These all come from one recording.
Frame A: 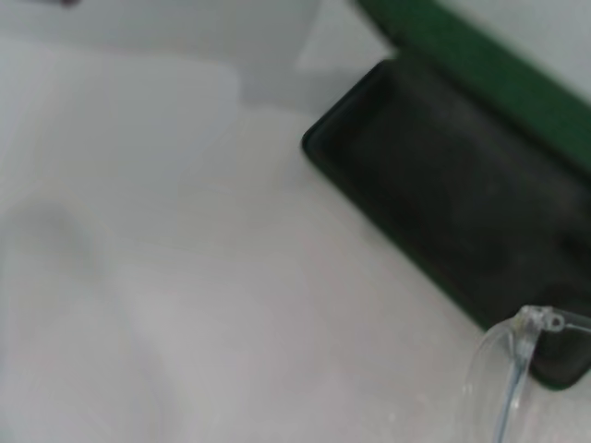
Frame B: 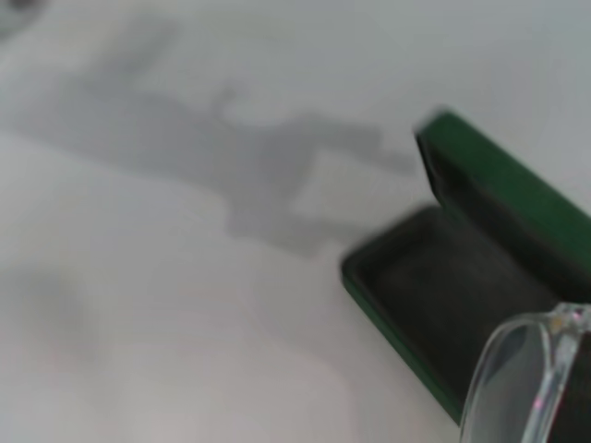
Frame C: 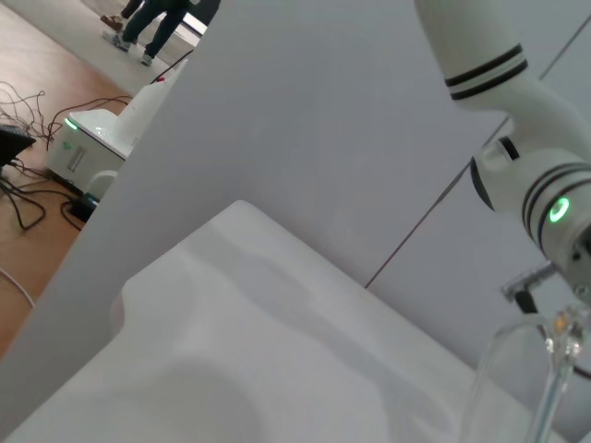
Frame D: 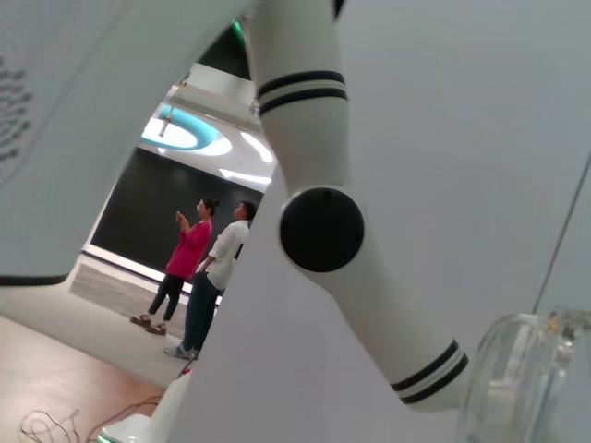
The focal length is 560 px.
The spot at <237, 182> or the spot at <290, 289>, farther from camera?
I'd go with the spot at <237, 182>.
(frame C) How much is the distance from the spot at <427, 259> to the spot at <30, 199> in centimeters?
Estimated: 136.0 centimeters.
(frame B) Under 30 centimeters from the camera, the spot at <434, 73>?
no
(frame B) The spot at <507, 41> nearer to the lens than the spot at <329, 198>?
no
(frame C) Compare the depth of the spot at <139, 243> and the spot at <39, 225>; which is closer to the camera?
The closer one is the spot at <139, 243>.
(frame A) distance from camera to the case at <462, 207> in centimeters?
Looks like 24.5 centimeters.
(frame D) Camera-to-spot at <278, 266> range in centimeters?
The depth is 76.7 centimeters.
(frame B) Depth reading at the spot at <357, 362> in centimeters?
Estimated at 26.0 centimeters.
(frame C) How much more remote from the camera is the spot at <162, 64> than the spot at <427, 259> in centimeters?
By about 289.4 centimeters.
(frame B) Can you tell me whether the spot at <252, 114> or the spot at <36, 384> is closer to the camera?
I'd say the spot at <36, 384>.
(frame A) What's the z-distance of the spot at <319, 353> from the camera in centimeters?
Roughly 24.9 centimeters.
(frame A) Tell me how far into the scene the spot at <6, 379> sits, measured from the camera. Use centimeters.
Close to 29.5 centimeters.
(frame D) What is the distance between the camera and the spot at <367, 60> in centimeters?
Approximately 80.5 centimeters.
